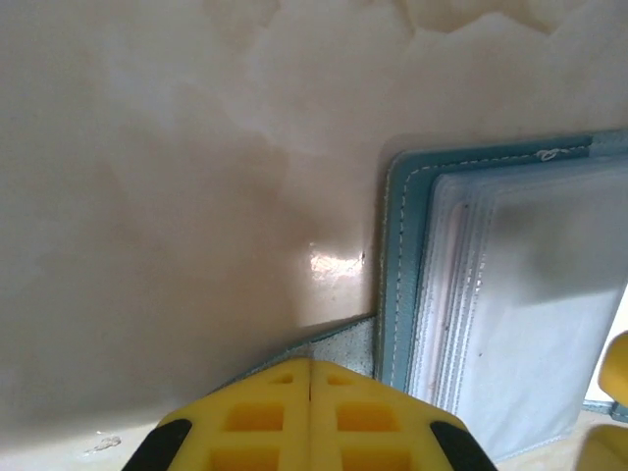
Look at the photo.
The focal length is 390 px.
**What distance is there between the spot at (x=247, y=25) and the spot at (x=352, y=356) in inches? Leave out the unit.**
3.1

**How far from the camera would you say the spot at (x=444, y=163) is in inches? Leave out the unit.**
3.3

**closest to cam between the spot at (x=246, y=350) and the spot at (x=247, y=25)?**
spot at (x=247, y=25)

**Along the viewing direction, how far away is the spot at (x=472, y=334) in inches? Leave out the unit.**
3.8

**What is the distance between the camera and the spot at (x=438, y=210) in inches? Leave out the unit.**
3.3

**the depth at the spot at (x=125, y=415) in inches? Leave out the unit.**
3.4

